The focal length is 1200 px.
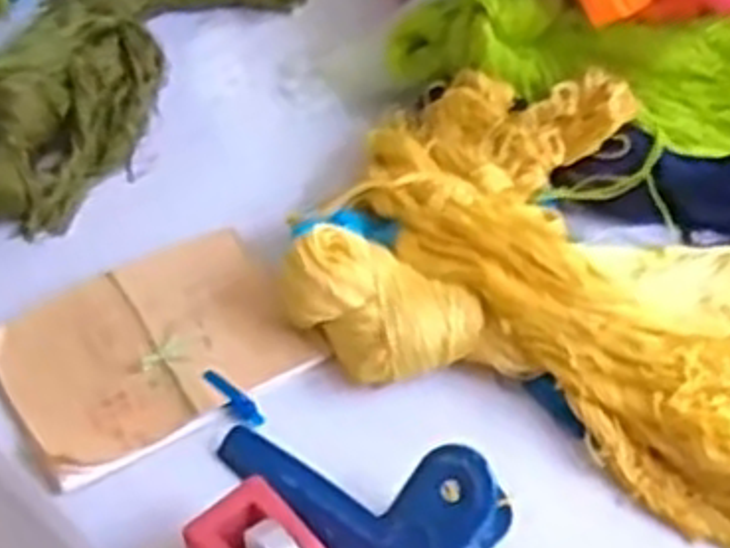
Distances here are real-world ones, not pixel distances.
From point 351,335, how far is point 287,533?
0.181m

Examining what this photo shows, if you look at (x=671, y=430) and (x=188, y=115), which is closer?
(x=671, y=430)

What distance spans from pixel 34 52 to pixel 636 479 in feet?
1.981

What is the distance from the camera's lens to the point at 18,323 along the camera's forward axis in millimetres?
874

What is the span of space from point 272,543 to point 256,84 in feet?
1.598

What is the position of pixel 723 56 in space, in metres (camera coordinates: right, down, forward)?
(0.256, -0.155, 0.882)

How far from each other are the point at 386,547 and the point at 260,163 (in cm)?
38.6

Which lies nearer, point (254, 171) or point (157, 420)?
point (157, 420)

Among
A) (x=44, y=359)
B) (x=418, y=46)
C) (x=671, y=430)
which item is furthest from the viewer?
(x=418, y=46)

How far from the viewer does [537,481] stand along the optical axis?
77.4 centimetres

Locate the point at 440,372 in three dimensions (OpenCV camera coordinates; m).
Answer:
(0.051, 0.067, 0.823)

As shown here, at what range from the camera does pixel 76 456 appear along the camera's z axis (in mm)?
795

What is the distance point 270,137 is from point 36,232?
0.208 metres

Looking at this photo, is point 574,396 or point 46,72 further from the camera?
point 46,72

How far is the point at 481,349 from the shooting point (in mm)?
824

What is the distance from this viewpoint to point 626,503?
2.528 feet

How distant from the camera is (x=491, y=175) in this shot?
89.6 centimetres

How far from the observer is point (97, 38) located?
1052 mm

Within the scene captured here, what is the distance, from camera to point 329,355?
2.764 feet

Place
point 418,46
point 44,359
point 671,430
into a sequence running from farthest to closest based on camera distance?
point 418,46 > point 44,359 > point 671,430

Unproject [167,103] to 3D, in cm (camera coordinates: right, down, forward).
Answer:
(-16.9, -14.5, 102.3)

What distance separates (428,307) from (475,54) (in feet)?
0.730

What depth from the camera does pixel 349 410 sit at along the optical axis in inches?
31.95
